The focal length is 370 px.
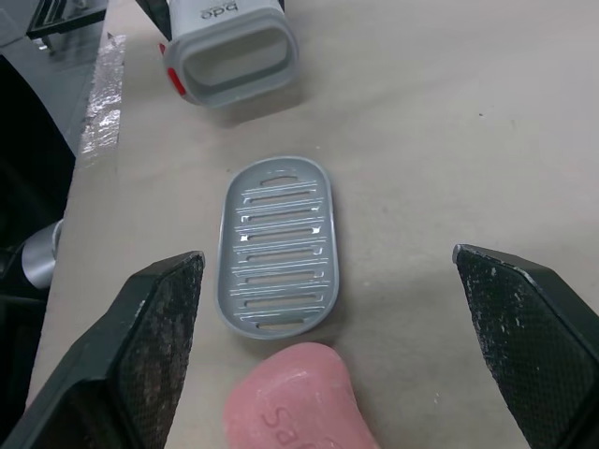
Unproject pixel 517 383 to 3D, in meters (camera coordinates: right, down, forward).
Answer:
(0.045, 0.033, 0.075)

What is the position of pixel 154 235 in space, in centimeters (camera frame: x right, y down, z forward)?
(-7.5, 0.5, 18.8)

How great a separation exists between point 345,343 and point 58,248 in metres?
0.163

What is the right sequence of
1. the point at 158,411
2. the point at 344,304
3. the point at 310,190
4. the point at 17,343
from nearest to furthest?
1. the point at 158,411
2. the point at 344,304
3. the point at 310,190
4. the point at 17,343

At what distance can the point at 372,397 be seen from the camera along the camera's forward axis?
0.428 ft

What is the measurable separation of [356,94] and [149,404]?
201 millimetres

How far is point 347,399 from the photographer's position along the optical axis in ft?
0.382

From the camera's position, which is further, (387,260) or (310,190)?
(310,190)

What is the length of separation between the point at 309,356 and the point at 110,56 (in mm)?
305

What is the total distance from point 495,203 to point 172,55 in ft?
0.564

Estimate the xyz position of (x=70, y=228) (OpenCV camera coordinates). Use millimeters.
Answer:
(-129, 2, 203)

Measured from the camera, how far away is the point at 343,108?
21.5cm

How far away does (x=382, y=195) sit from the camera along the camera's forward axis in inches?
6.97

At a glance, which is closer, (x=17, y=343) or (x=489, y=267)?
(x=489, y=267)

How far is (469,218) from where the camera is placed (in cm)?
16.3

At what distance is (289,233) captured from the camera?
17.4 centimetres

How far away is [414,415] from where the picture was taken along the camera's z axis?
0.124 m

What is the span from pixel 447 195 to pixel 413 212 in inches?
0.75

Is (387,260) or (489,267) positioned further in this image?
(387,260)

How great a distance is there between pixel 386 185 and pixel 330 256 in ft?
0.154

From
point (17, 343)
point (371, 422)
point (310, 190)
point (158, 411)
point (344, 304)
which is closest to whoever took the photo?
point (158, 411)

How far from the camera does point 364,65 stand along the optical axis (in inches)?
9.23

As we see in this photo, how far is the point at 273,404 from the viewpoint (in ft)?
0.377
